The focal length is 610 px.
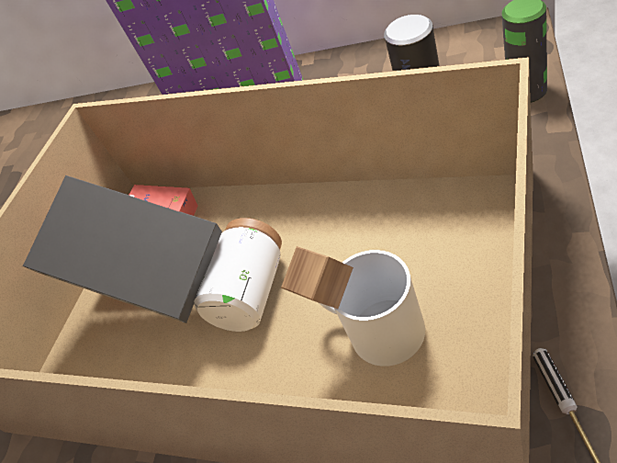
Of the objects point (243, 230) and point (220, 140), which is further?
point (220, 140)

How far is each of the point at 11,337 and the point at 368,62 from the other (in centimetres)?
66.6

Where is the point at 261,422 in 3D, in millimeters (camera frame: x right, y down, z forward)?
(-39, 157, 505)

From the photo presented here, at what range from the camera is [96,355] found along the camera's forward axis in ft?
2.54

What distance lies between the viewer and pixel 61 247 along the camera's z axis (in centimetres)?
69.6

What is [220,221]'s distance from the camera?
2.830 feet

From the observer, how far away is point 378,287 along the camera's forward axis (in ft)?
2.21

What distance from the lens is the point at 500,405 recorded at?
0.58 metres

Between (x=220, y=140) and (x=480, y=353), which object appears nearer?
(x=480, y=353)

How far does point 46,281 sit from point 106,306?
0.266 ft

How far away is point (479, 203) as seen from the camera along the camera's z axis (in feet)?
2.44

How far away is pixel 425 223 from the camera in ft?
2.46

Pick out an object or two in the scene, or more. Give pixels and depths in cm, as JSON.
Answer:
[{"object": "box", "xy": [124, 248], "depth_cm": 69.2}, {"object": "jar", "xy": [240, 276], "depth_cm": 68.8}, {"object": "mug", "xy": [375, 297], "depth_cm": 68.4}, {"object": "can", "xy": [528, 40], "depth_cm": 75.6}]

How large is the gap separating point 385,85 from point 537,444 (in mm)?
406

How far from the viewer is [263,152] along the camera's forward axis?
0.83 meters

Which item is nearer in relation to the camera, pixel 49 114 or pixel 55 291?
pixel 55 291

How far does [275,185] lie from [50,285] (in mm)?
328

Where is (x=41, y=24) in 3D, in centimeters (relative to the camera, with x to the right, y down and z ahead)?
(-47.6, -37.0, 110.1)
